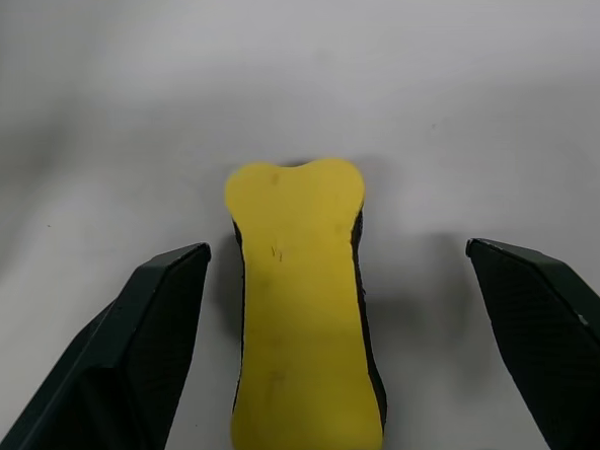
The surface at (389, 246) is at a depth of 11.2 cm.
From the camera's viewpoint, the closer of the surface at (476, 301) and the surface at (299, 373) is the surface at (299, 373).
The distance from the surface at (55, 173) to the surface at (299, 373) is 9.8 cm.
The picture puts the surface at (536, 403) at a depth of 7.6 cm.
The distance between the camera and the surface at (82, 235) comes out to 11.7 cm.
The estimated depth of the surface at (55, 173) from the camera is 12.3 cm.
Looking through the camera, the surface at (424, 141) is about 12.1 cm away.
